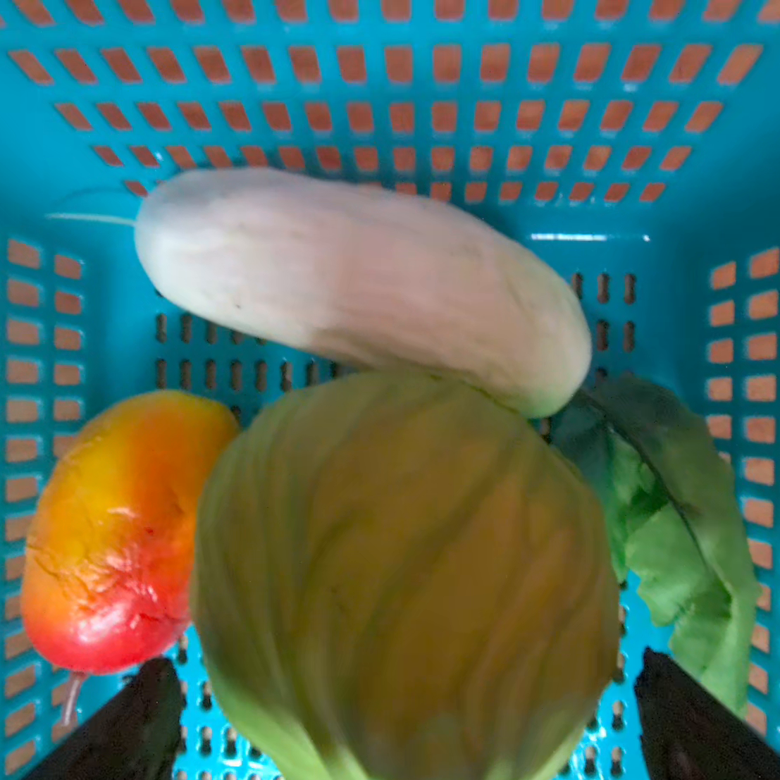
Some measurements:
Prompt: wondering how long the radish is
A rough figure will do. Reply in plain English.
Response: A ruler laid along the radish would read about 13 cm.

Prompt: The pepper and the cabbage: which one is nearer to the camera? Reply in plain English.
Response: Of the two, the pepper and the cabbage, the one nearest the camera is the cabbage.

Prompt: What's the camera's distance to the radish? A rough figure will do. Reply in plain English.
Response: The radish has a depth from the camera of 12 cm.

